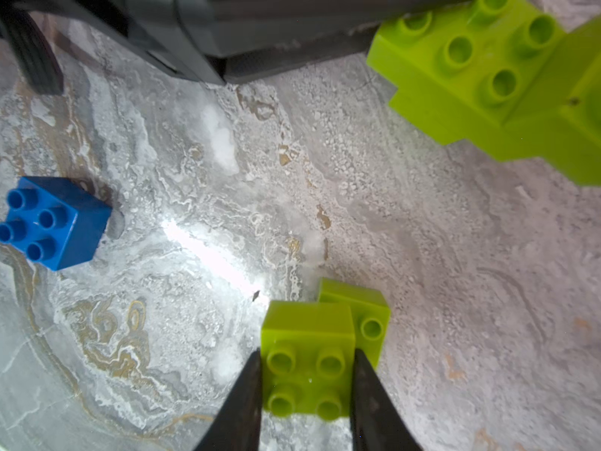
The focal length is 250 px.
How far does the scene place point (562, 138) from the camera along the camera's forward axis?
0.066 m

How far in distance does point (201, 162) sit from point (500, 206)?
14.7cm

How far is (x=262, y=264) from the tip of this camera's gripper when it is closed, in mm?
52

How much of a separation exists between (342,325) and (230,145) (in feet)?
0.306

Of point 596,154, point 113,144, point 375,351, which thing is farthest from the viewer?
point 113,144

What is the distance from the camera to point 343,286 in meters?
0.123

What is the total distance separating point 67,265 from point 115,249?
0.066 ft

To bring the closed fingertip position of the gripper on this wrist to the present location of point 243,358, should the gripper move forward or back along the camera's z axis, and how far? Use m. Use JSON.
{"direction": "forward", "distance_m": 0.044}

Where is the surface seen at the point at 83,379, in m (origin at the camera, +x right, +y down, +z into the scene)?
(-0.127, 0.084, 0.151)

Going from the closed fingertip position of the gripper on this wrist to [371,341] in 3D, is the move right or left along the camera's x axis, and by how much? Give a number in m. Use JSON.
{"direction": "right", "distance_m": 0.029}

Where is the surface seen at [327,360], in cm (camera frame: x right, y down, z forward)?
(0.9, 4.2, 8.6)

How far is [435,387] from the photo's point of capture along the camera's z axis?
13.2 centimetres

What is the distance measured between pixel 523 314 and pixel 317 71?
148mm

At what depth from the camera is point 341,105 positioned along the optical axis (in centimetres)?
11.9

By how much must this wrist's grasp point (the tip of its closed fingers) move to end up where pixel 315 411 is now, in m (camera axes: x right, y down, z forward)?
(0.003, 0.011, -0.008)

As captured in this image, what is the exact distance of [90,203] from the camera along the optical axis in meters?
0.128

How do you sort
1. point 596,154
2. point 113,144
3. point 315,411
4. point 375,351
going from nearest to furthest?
point 596,154, point 315,411, point 375,351, point 113,144

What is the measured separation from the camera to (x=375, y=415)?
0.220 feet

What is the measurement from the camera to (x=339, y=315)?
94 millimetres

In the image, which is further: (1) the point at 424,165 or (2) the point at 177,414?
(2) the point at 177,414

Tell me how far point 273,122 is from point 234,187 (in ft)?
0.116

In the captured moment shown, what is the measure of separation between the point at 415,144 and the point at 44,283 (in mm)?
212

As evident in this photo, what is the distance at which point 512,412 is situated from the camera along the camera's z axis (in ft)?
0.425

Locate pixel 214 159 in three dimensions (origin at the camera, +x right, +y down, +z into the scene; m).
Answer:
(-0.043, -0.031, 0.128)

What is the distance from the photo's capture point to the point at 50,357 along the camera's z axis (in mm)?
151
